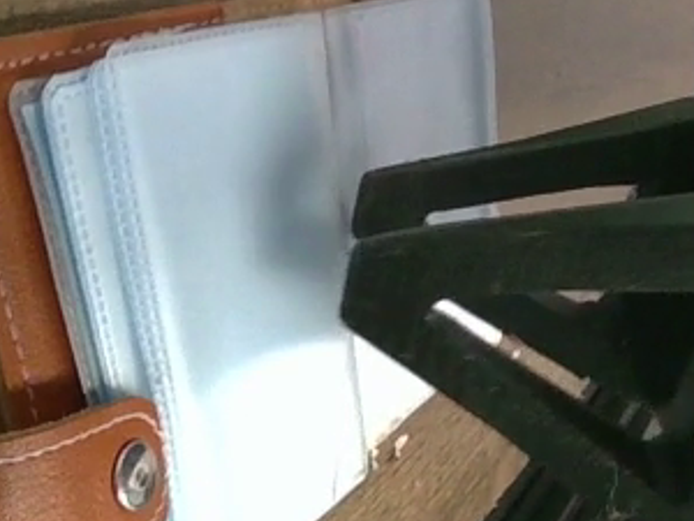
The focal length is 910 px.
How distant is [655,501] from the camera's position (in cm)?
14.1

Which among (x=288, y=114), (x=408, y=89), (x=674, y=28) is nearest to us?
(x=288, y=114)

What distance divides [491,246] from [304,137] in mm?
44

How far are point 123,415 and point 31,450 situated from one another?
0.017 metres

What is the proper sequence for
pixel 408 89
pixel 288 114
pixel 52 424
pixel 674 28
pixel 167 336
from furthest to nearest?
pixel 674 28 → pixel 408 89 → pixel 288 114 → pixel 167 336 → pixel 52 424

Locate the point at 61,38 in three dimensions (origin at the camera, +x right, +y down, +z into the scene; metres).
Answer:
(-0.039, -0.030, 0.125)

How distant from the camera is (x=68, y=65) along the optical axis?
0.406ft

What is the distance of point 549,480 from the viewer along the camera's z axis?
14.36 inches

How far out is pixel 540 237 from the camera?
0.450 feet

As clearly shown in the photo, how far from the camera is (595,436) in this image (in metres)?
0.145

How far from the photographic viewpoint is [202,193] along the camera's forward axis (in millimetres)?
141

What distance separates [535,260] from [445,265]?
0.014 m

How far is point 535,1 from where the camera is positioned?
30.9 centimetres

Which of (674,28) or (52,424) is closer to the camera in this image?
(52,424)

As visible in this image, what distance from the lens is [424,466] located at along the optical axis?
255mm

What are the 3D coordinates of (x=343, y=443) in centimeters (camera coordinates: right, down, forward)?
(-0.1, 3.7, 18.2)

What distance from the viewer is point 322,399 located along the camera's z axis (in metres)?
0.175

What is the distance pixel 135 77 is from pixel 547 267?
0.218ft

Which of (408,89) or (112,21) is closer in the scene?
(112,21)

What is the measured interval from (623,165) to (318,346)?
70mm

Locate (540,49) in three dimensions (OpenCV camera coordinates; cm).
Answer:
(6.9, -7.5, 31.8)

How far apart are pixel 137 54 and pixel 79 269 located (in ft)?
0.102
